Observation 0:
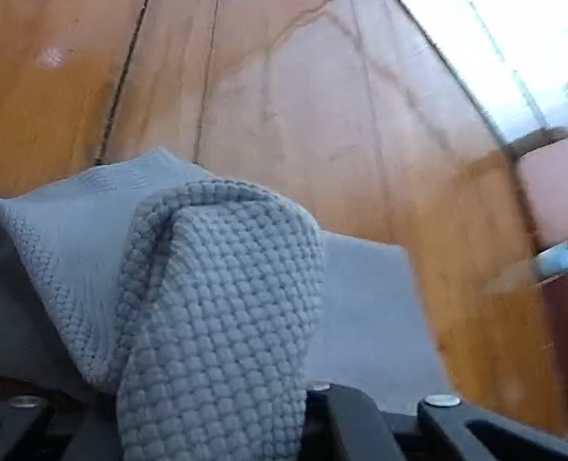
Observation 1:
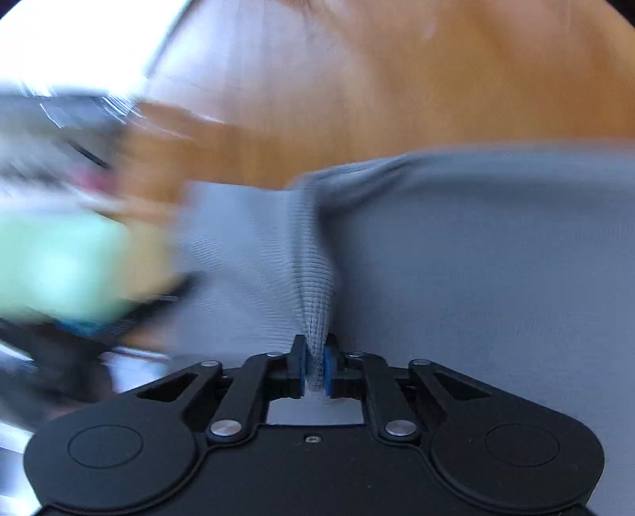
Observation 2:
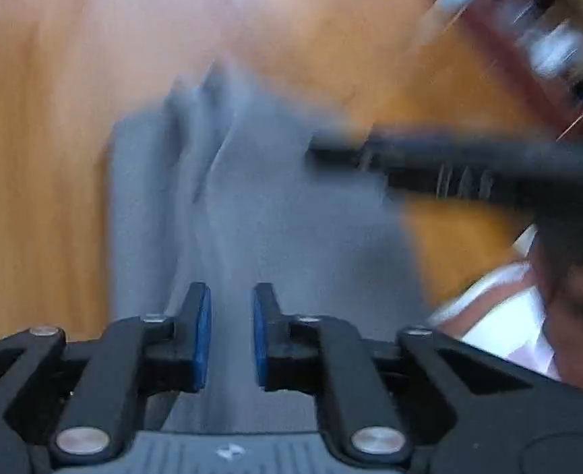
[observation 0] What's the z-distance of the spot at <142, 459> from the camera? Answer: 8.7 cm
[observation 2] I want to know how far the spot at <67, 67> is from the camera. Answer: 29.0 cm
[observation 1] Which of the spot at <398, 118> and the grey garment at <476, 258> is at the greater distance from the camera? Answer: The spot at <398, 118>
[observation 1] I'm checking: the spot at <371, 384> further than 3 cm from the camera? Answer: Yes
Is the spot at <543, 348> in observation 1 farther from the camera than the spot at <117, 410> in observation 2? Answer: Yes
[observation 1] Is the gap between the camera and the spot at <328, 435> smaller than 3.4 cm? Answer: No
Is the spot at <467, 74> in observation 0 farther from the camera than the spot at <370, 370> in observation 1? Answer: Yes
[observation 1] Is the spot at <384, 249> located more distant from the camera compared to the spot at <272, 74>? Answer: No
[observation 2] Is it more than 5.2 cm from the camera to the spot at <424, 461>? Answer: Yes
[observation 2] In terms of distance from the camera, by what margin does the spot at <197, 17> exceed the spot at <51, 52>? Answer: 12.9 cm
